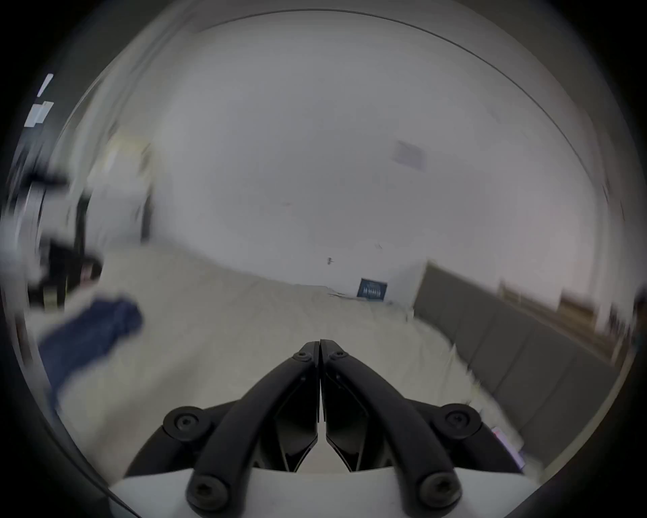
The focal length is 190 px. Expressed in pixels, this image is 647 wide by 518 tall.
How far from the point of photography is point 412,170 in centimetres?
105.0

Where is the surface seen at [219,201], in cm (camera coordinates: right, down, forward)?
(-71.4, -39.6, 115.0)

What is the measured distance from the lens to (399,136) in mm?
1014

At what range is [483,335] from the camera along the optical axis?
45.6cm

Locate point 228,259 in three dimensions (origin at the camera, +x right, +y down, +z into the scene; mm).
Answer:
(-651, 0, 1208)

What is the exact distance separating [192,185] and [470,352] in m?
1.845

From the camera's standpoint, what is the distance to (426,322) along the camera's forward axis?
0.775 m

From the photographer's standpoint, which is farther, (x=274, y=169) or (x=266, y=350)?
(x=274, y=169)

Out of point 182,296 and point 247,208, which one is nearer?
point 182,296

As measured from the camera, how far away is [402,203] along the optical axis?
3.580ft

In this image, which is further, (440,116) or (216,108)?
(216,108)

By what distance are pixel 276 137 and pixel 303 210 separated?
53.3 centimetres

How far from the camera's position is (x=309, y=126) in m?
1.037

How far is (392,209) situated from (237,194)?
0.998 metres

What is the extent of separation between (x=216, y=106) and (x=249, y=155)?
0.616 m

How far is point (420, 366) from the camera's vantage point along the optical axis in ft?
1.572

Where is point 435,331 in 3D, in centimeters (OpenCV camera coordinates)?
(46.8, 30.1, 68.3)

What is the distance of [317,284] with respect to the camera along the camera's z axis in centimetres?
120.2

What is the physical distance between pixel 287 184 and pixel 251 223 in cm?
34.0

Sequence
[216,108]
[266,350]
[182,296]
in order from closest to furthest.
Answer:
[266,350]
[182,296]
[216,108]

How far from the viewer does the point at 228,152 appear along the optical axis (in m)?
1.091

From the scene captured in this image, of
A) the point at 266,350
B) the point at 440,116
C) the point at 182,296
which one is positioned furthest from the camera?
the point at 440,116

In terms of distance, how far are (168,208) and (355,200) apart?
1.438 metres
